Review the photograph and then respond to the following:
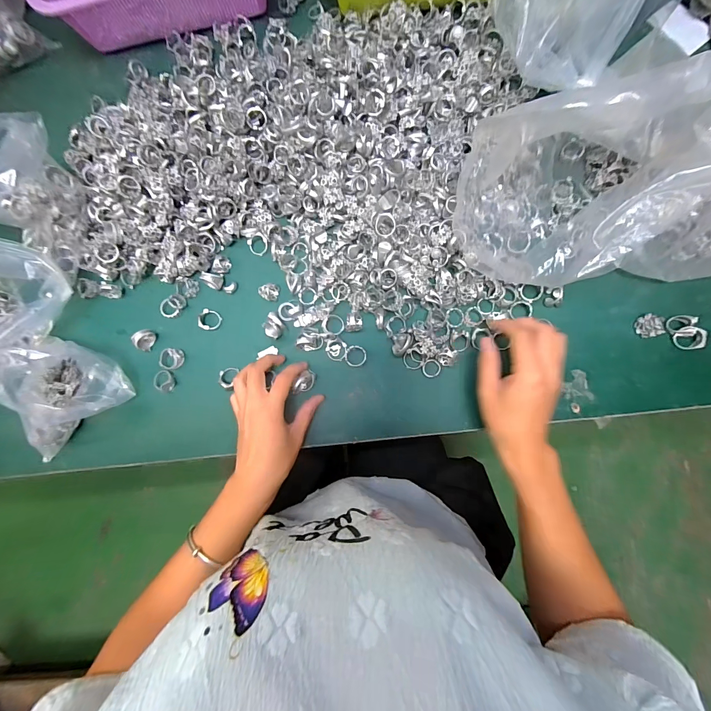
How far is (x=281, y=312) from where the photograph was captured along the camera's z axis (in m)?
0.401

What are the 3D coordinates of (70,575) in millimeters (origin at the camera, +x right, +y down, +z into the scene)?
(-944, 728, 1135)

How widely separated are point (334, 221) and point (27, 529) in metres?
1.395

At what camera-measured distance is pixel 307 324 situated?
1.310ft

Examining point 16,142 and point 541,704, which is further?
point 16,142

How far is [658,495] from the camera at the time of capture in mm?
1043

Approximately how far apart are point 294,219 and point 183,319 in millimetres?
178

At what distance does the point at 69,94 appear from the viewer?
18.37 inches

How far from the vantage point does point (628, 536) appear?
1.051 m

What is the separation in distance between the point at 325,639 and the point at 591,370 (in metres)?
0.367

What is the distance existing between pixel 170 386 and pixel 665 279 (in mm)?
566

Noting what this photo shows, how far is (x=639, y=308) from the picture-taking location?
38.7 centimetres

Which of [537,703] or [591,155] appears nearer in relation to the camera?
[537,703]

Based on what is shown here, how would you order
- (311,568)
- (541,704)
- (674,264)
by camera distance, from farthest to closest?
(674,264) > (311,568) > (541,704)

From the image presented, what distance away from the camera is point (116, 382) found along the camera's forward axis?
386mm

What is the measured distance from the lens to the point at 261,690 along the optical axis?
161 millimetres

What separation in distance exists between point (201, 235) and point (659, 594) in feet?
5.024

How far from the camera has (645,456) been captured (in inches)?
41.25

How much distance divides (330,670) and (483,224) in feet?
1.343

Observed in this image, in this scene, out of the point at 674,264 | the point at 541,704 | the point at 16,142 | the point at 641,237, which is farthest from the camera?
the point at 674,264

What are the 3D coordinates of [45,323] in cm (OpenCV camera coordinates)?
(-35.2, -3.6, 38.9)

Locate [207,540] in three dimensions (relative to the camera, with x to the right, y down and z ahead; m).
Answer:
(-0.140, 0.175, 0.325)

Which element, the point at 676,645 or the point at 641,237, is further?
the point at 676,645
